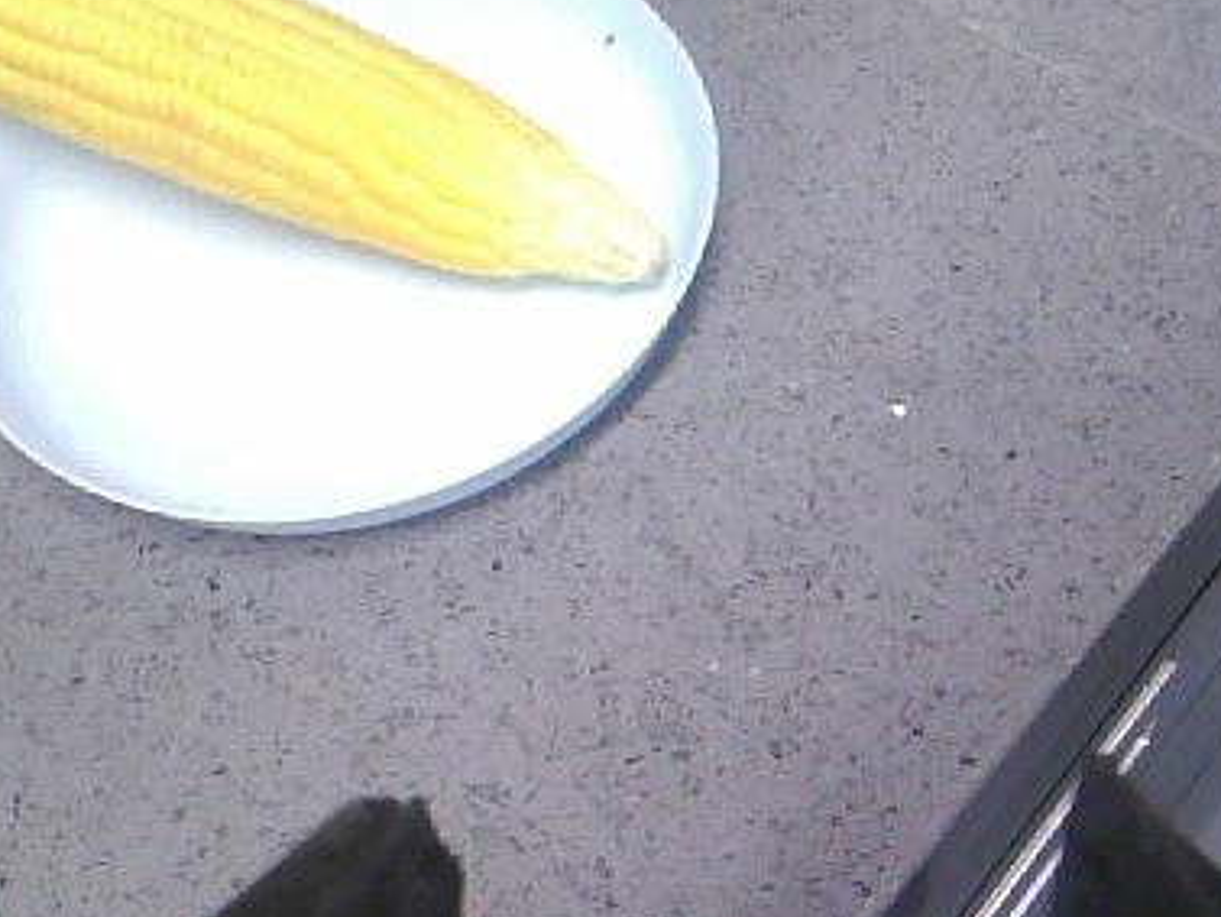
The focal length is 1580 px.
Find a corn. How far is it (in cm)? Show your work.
Position in the image: (76, 21)
Edge pixels: (249, 204), (329, 9)
Apparent size = √((329 - 249)² + (204 - 9)²) = 211 px
Real size ≈ 4.8 cm
Depth = focal length × real size / apparent size = 1580 × 4.8 / 211 = 35.9 cm
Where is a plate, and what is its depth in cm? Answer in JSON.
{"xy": [205, 361], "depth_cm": 37.3}
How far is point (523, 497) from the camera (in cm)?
35.2
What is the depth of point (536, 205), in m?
0.356
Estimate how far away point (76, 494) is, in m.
0.361
